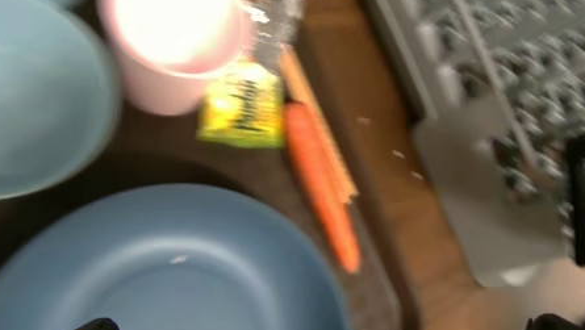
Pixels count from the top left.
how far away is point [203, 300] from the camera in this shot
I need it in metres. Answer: Roughly 0.280 m.
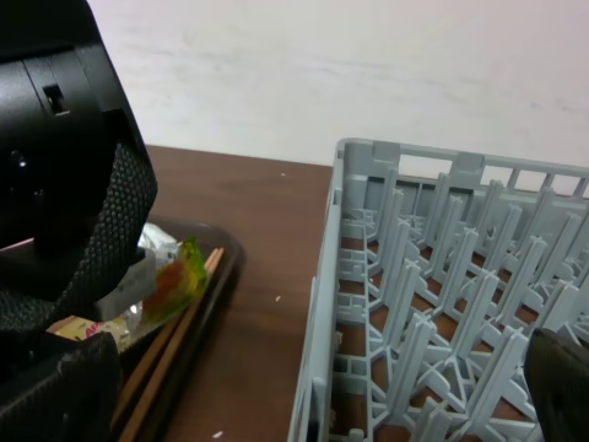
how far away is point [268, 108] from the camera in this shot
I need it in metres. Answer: Roughly 0.585 m.
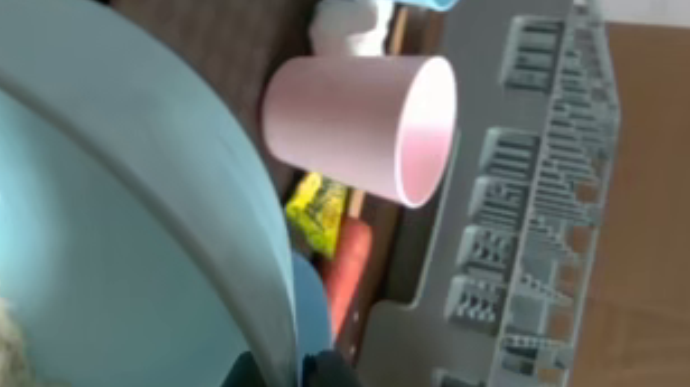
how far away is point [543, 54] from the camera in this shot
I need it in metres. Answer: Roughly 0.576 m.
